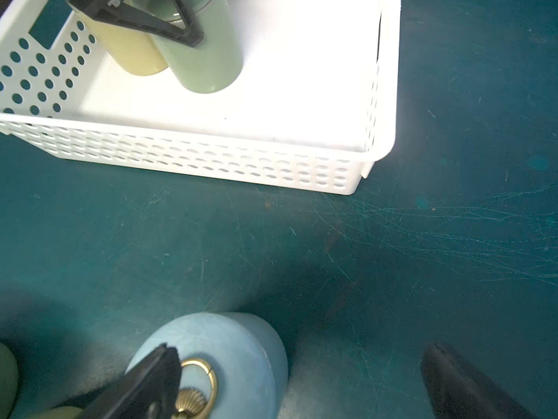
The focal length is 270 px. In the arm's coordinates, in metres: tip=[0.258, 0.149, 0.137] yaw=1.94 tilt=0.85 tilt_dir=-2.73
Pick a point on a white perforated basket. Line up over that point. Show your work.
White perforated basket: pixel (300, 126)
Spot straight below the gripper: (304, 347)
Offset right in the picture ≈ -0.004 m
Offset up in the picture ≈ 0.201 m
Picture right, in the arm's axes = (cos(yaw), sin(yaw)) = (cos(1.94), sin(1.94)) = (-0.361, 0.933)
Picture up, in the arm's axes = (-sin(yaw), cos(yaw)) = (-0.933, -0.361)
Move = offset right · picture right + offset up · picture up = -0.004 · (-0.361, 0.933) + 0.201 · (-0.933, -0.361) = (-0.186, -0.076) m
Target = tip + move = (0.258, 0.149) + (-0.186, -0.076) = (0.072, 0.073) m
Length of the move = √((-0.186)² + (-0.076)²) = 0.201 m
Lined up before moving (within 0.02 m)? 0.201 ≥ 0.02, so no
